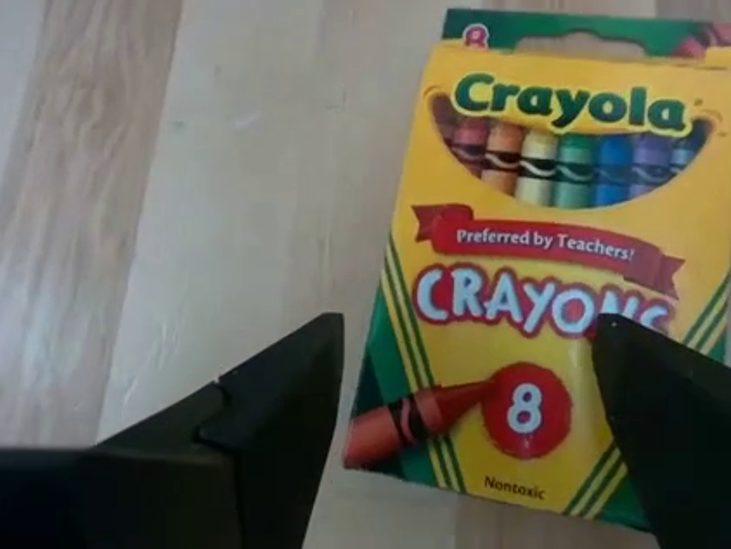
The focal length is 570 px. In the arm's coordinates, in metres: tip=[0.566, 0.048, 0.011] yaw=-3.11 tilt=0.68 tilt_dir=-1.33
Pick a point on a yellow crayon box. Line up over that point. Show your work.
Yellow crayon box: at (572, 238)
Spot straight below the gripper: (472, 338)
Offset right in the image ~ 0.021 m
Offset up in the image ~ 0.019 m
Image right, in the arm's axes = (cos(yaw), sin(yaw)) = (cos(-3.11), sin(-3.11)) = (-1.000, -0.032)
Image up, in the arm's axes = (-sin(yaw), cos(yaw)) = (0.032, -1.000)
Move = offset right * image right + offset up * image up = 0.021 * (-1.000, -0.032) + 0.019 * (0.032, -1.000) = (-0.020, -0.020) m
Goal = tip + move = (0.566, 0.048) + (-0.020, -0.020) = (0.546, 0.028) m
Length of the move = sqrt((-0.020)**2 + (-0.020)**2) = 0.028 m
Lined up to begin with (within 0.02 m)? 0.028 >= 0.02, so no
